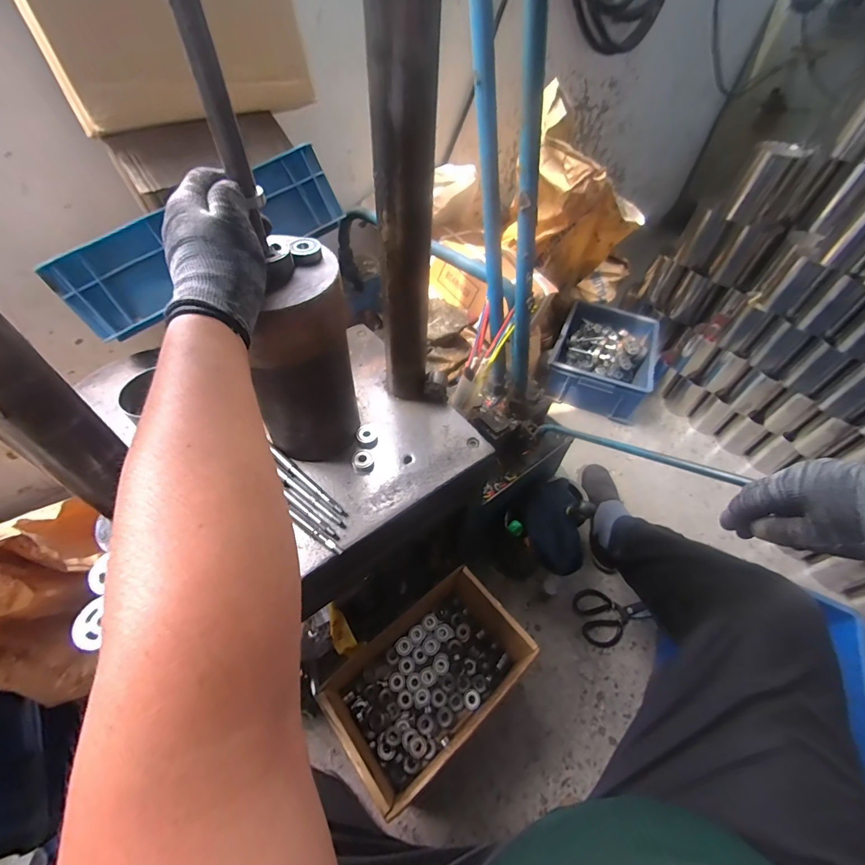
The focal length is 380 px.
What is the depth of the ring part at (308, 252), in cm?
41.0
